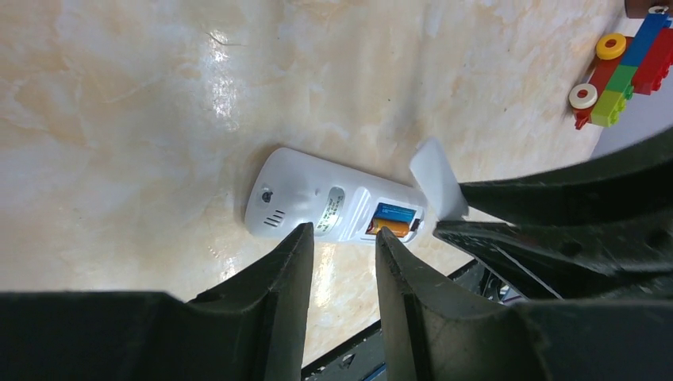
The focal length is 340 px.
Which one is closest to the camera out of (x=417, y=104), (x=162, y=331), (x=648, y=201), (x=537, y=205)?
(x=162, y=331)

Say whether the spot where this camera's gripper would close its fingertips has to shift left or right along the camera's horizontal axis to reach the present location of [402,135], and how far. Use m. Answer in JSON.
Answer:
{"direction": "right", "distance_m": 0.040}

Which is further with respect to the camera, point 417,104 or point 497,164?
point 497,164

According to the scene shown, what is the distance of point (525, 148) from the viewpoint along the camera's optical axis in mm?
386

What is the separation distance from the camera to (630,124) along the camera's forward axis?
0.62m

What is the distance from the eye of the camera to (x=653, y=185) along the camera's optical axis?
152 millimetres

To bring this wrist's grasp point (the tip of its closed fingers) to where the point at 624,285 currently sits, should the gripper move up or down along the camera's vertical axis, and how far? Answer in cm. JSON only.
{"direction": "down", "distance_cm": 2.0}

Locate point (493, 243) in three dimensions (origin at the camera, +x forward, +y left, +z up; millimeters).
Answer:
(193, -85, -30)

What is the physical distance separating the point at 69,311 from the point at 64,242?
0.374 ft

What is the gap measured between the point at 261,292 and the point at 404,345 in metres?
0.03

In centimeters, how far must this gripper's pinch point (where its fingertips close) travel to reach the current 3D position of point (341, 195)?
3.2

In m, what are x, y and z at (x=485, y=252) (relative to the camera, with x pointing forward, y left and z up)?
(0.205, -0.086, -0.037)

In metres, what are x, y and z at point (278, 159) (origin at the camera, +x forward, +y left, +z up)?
(0.156, 0.029, 0.014)

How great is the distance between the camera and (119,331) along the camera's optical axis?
32mm

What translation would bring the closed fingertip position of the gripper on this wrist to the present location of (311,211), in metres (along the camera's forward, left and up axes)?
(0.016, 0.015, 0.009)

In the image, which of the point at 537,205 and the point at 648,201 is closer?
the point at 648,201

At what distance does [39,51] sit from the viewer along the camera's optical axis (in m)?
0.10

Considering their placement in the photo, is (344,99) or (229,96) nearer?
(229,96)

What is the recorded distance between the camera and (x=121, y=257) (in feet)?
0.45

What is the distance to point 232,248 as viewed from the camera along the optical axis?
17.1 centimetres

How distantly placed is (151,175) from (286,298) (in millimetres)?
83

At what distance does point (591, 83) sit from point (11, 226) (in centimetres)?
52.5

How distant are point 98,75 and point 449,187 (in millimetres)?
179

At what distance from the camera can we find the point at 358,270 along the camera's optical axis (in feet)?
0.84

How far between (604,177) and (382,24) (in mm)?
132

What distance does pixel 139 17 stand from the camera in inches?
4.30

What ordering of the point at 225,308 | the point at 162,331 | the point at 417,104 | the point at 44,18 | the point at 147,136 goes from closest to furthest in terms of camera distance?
the point at 162,331 → the point at 225,308 → the point at 44,18 → the point at 147,136 → the point at 417,104
